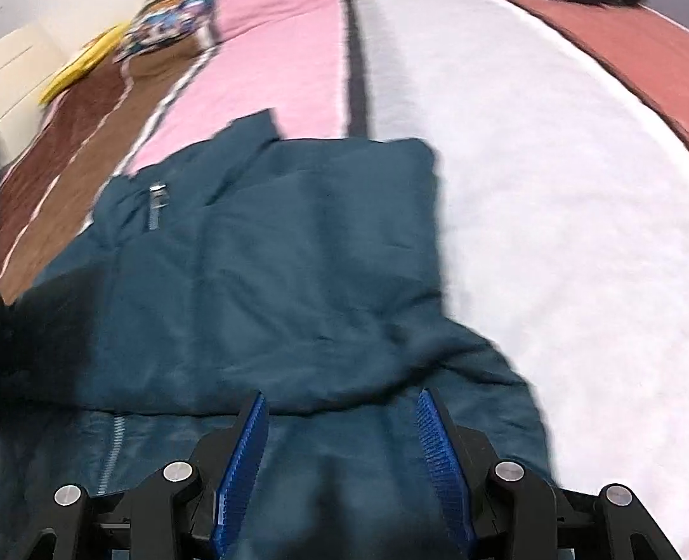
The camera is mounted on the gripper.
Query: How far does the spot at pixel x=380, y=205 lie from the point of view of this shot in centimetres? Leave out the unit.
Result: 25.1
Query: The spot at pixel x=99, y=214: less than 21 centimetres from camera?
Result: Nope.
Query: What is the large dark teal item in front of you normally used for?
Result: It is normally worn on the upper body to keep a person warm.
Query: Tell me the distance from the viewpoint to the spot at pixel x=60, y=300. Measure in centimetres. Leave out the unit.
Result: 29.5
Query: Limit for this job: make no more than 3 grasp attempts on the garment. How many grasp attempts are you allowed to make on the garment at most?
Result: 3 attempts
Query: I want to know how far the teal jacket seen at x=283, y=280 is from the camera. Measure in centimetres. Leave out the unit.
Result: 24.2
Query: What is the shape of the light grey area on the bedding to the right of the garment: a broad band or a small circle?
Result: A broad band
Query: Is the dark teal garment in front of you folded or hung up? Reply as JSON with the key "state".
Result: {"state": "folded"}
